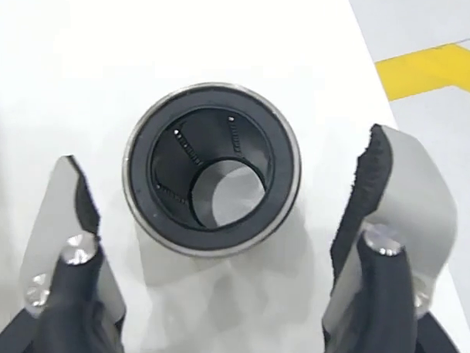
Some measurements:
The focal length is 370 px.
The physical width of the dark bearing at <177, 160> comes out to 5.0 cm.
The estimated depth of the dark bearing at <177, 160> from the camera is 13.1 cm.
